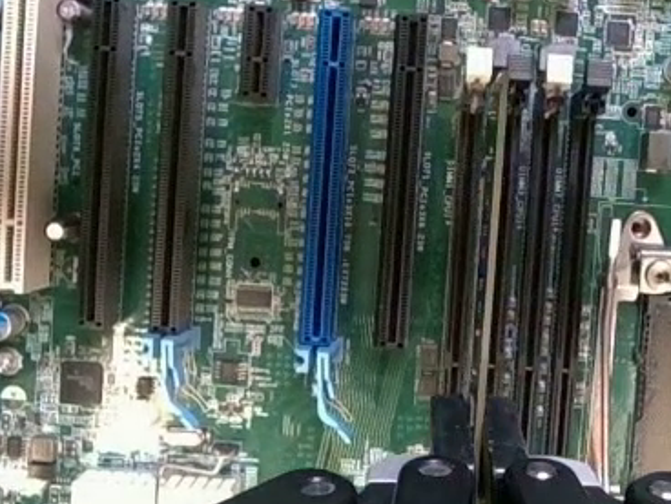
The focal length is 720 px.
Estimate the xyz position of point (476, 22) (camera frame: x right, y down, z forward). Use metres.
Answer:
(0.039, -0.063, 0.193)

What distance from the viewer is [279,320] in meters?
0.205

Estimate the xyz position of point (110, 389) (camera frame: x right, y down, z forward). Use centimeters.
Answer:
(-6.3, 3.8, 21.1)

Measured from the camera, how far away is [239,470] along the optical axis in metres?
0.210

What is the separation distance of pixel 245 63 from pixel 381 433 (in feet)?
0.358

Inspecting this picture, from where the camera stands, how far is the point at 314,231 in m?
0.196

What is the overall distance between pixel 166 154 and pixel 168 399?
0.209ft

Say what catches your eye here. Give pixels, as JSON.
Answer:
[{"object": "ram", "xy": [493, 241]}]

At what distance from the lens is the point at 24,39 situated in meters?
0.190

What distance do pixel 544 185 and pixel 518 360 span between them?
0.049 meters

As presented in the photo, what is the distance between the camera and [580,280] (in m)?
0.191

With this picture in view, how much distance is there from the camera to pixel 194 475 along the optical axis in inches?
8.20

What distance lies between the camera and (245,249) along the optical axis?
0.205m

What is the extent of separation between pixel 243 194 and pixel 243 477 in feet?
0.262

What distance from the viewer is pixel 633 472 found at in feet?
0.647
